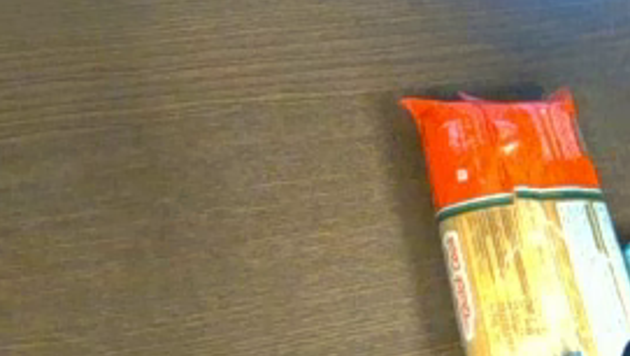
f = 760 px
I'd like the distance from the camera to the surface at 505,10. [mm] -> Looks like 454 mm.
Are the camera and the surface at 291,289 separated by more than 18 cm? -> yes
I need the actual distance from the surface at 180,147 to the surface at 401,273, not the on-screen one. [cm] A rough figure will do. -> Approximately 13 cm.
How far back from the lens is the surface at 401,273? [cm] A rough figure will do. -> It's roughly 39 cm from the lens.
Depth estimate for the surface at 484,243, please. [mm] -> 364 mm, roughly.
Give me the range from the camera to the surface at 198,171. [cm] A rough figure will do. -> Around 39 cm.
